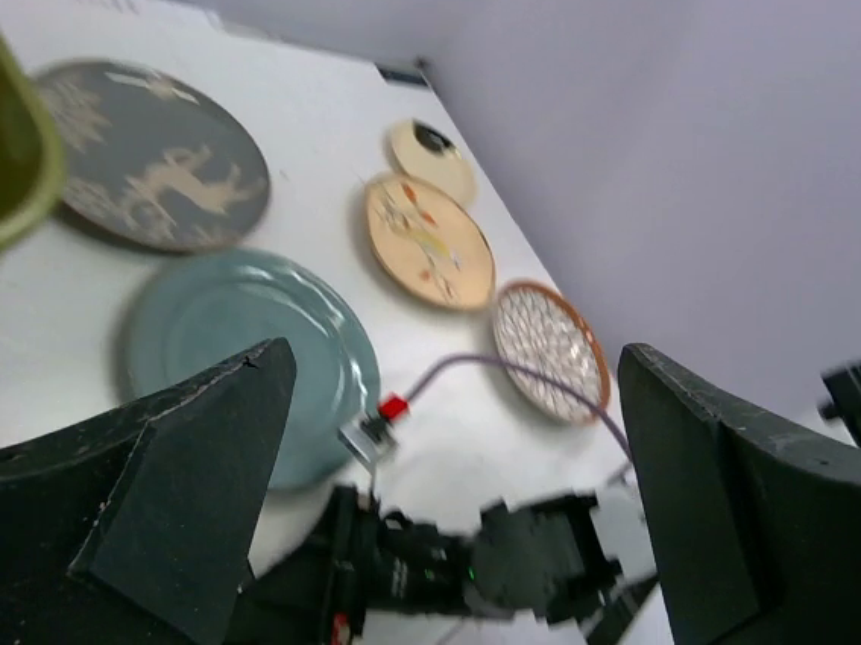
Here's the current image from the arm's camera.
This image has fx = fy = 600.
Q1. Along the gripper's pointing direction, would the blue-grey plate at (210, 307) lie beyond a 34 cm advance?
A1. no

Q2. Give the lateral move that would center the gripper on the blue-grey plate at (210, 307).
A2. Maybe 22.0 cm to the left.

